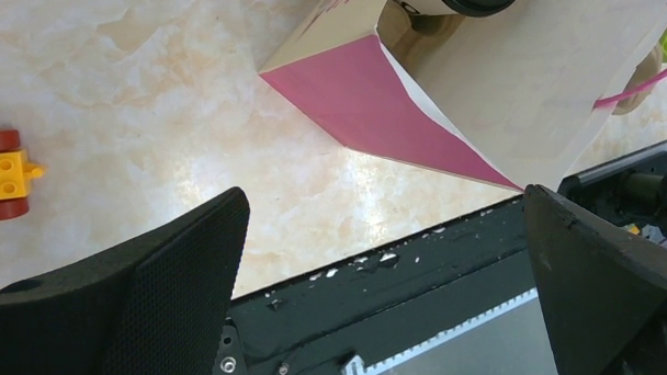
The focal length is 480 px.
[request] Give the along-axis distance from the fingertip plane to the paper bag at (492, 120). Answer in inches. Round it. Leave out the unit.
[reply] 5
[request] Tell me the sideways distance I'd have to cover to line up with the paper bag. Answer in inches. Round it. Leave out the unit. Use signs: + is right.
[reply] 3
